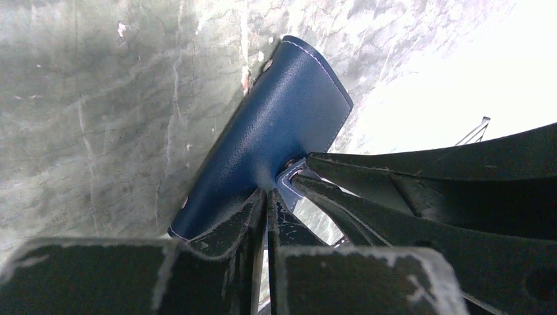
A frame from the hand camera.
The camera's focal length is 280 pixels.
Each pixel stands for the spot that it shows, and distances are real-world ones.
distance from the spot at pixel [440, 104] to the spot at pixel [90, 23]: 359 mm
the spot at pixel [90, 23] depth estimate: 83 mm
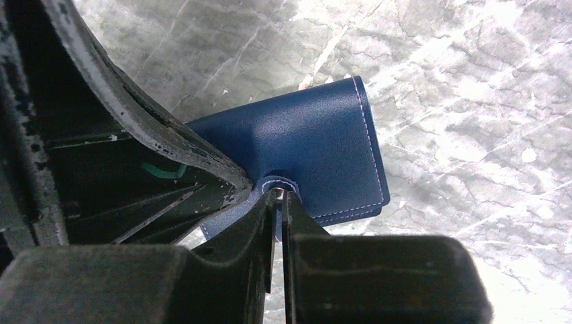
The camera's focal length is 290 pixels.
distance from the spot at pixel [516, 92] to the spot at pixel [459, 50]: 36 mm
the spot at pixel [163, 14] depth estimate: 135 mm
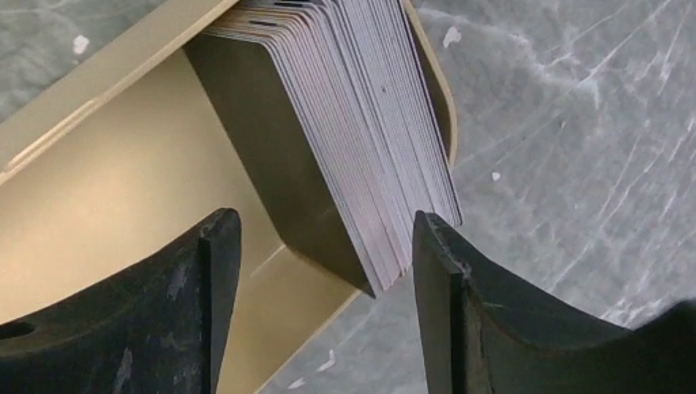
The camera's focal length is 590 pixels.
distance from the spot at pixel [485, 109] to the spot at pixel [543, 178]: 64 mm
the spot at pixel [40, 322] depth estimate: 83 mm
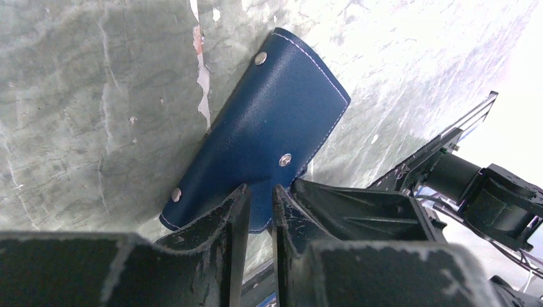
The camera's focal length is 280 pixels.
distance from the spot at pixel [461, 197] to the spot at pixel [254, 263]: 325 mm
the spot at pixel [171, 43] depth estimate: 102 mm
